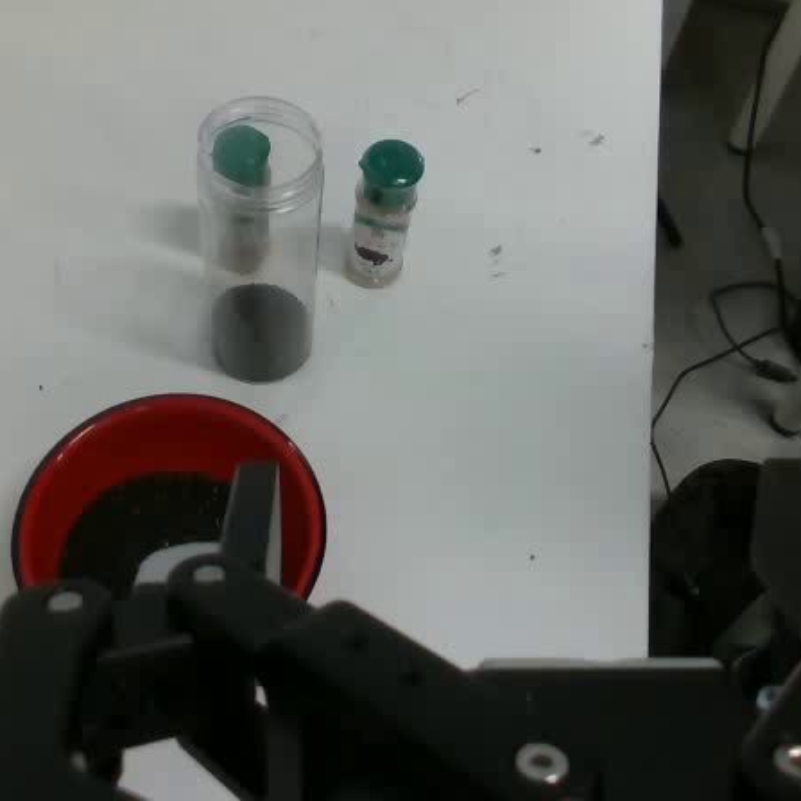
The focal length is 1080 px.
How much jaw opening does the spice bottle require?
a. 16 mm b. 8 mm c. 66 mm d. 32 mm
d.
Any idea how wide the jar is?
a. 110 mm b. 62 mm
b.
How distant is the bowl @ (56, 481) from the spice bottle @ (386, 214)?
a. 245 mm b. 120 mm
a.
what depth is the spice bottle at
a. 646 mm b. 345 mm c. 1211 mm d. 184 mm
a.
